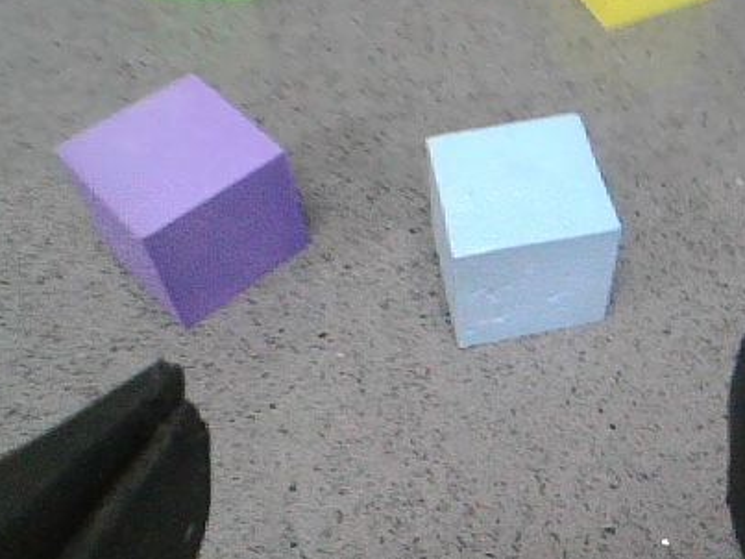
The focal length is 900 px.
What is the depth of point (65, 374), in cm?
34.2
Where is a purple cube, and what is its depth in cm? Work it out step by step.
Pixel: (187, 191)
Edge pixels: (133, 104), (251, 282)
Span in the image = √((251 - 133)² + (282 - 104)²) = 214 px
Real span ≈ 8.0 cm
Distance = focal length × real span / span in the image = 900 × 8.0 / 214 = 33.6 cm
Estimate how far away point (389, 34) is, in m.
0.462
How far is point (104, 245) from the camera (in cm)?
38.0
